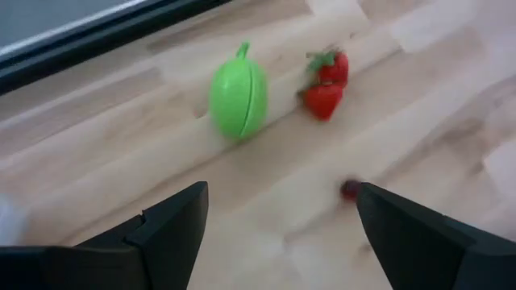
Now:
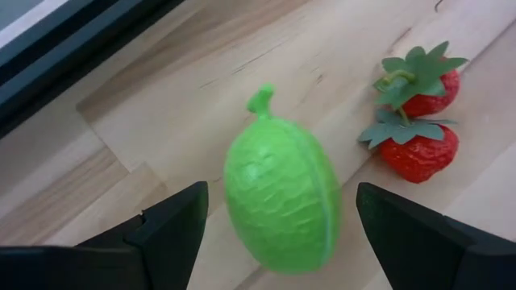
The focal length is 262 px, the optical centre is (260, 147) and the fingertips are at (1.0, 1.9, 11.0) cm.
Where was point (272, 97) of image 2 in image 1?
[248, 49]
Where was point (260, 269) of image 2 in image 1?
[227, 150]
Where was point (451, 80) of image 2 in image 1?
[341, 61]
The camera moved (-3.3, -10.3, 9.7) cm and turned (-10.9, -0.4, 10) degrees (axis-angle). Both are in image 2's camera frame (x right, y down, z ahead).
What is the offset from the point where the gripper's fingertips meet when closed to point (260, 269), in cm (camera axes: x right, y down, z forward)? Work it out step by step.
Match in image 1: (227, 150)
Lens distortion: small
Without the rotation = (227, 150) rotated by (10.9, 0.4, -10) degrees = (225, 106)
Shift in y = 106 - 269 = -163 px
Pixels from centre = 106 - 147 = -41 px
Depth = (focal length * move down - pixels from centre * move ahead) / shift = (262 * (-10.3) - (-41) * 9.7) / (-163) = (-2698.6 - (-397.7)) / (-163) = -2300.9 / (-163) = 14.1 cm
Right of the camera = (x - centre x) * depth / focal length = (260 - 260) * 14.1 / 262 = 0.0 cm
Down from the camera = (y - centre y) * depth / focal length = (269 - 147) * 14.1 / 262 = 6.6 cm
Offset = (right, down, depth) - fingertips = (0.0, 6.6, 14.1) - (1.0, 1.9, 11.0) = (-1.0, 4.7, 3.1) cm
Between the fingers? no
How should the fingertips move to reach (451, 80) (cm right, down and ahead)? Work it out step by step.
Match in image 1: (341, 61)
Lens distortion: small
Without the rotation = (341, 61) rotated by (10.9, 0.4, -10) degrees = (328, -13)
Shift in x = 328 - 451 = -123 px
Pixels from centre = 328 - 260 = 68 px
Depth = (focal length * move right - pixels from centre * move ahead) / shift = (262 * (-3.3) - 68 * 9.7) / (-123) = (-864.6 - 659.6) / (-123) = -1524.2 / (-123) = 12.4 cm
Right of the camera ≈ 9.2 cm
Down from the camera ≈ -3.3 cm
Offset = (right, down, depth) - fingertips = (9.2, -3.3, 12.4) - (1.0, 1.9, 11.0) = (8.2, -5.2, 1.4) cm
Between the fingers? no
